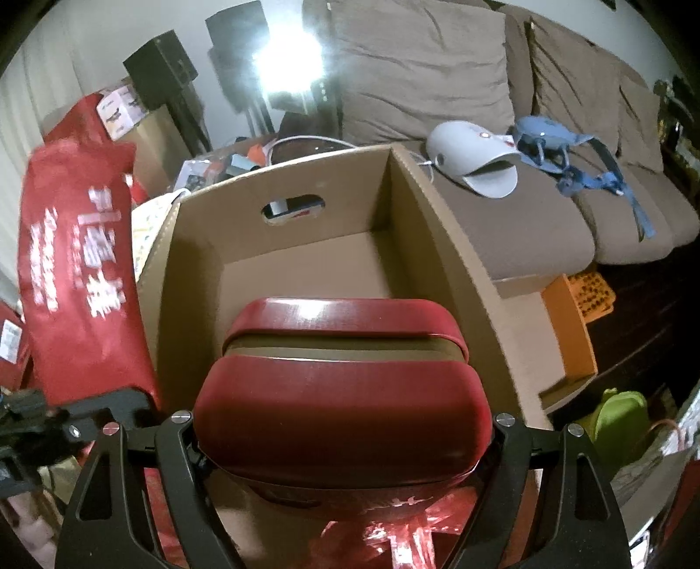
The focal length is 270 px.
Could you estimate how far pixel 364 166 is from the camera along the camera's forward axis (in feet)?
0.777

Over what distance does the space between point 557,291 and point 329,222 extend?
516mm

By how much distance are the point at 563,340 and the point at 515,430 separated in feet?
1.867

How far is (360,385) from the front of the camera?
0.061 metres

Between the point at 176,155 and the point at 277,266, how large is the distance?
0.766 meters

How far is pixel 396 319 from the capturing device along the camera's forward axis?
0.076 m

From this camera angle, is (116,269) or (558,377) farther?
(558,377)

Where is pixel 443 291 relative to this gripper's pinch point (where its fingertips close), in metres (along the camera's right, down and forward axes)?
(0.067, -0.037, 0.045)

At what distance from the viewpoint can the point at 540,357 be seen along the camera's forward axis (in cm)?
44.6

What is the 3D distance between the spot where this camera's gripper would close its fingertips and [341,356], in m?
0.064

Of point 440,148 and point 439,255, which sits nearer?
point 439,255

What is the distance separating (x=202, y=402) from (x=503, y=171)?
624mm

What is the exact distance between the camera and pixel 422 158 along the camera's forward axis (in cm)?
54.6

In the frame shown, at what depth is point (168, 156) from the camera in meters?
0.652

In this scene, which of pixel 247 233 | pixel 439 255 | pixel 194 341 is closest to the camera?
pixel 439 255

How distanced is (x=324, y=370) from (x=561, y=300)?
607mm

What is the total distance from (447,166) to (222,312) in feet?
1.602

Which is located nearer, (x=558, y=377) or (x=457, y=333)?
(x=457, y=333)

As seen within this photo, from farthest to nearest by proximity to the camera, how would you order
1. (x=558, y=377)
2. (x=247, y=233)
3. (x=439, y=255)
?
(x=558, y=377), (x=247, y=233), (x=439, y=255)

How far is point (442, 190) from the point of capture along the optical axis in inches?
18.96

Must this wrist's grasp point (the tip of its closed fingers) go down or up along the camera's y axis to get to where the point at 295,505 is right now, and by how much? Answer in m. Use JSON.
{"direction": "down", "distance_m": 0.043}

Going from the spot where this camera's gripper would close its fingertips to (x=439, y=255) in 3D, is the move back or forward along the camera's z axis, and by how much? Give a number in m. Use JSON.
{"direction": "forward", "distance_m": 0.038}

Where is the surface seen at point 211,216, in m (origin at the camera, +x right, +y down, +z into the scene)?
(-0.138, -0.080, 0.253)

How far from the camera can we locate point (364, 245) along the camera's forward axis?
29.6cm

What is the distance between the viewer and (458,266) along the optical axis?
142 millimetres

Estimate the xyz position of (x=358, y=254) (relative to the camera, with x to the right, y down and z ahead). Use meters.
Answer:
(0.017, -0.040, 0.290)

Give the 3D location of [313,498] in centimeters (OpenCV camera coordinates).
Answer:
(-0.9, 6.4, 6.6)
